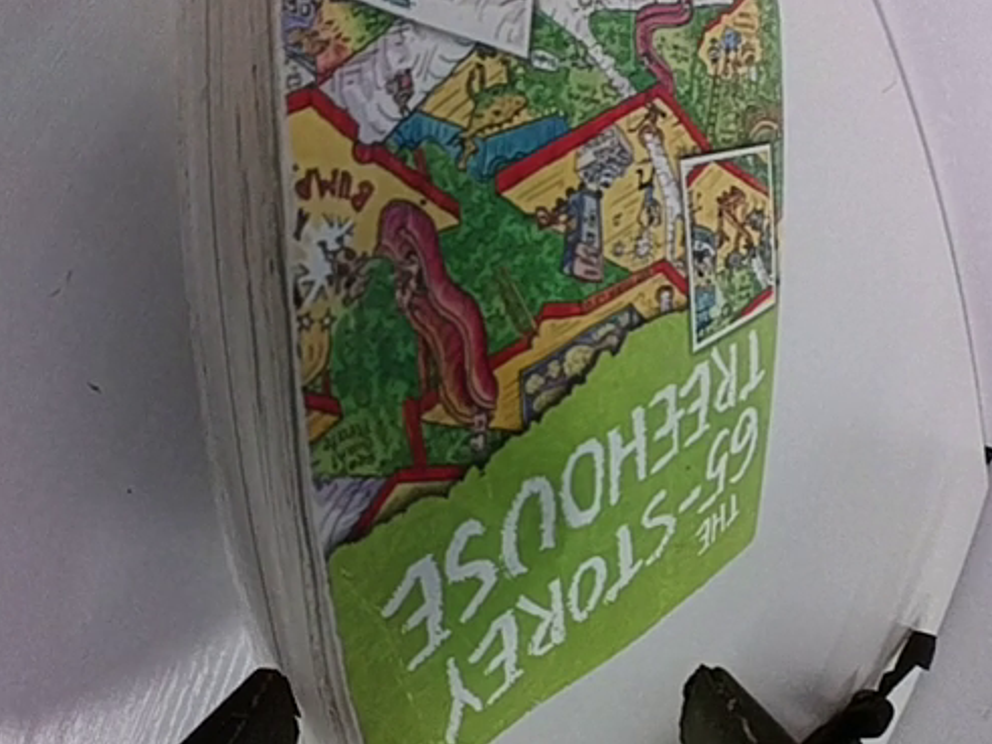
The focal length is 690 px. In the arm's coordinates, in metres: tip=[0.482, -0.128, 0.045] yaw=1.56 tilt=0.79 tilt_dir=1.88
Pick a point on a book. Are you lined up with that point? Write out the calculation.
Book: at (481, 102)
Where the gripper would land if it went straight down: (457, 670)
Offset right in the image ≈ 0.008 m
Offset up in the image ≈ 0.085 m
Image right, in the arm's axes = (cos(yaw), sin(yaw)) = (cos(1.56), sin(1.56)) = (0.011, 1.000)
Image up, in the arm's axes = (-sin(yaw), cos(yaw)) = (-1.000, 0.011)
Move = offset right * image right + offset up * image up = 0.008 * (0.011, 1.000) + 0.085 * (-1.000, 0.011) = (-0.085, 0.009) m
New position = tip + move = (0.482, -0.128) + (-0.085, 0.009) = (0.397, -0.119) m
Length of the move = sqrt((-0.085)^2 + 0.009^2) = 0.085 m
Lined up (within 0.02 m)? 0.085 >= 0.02, so no
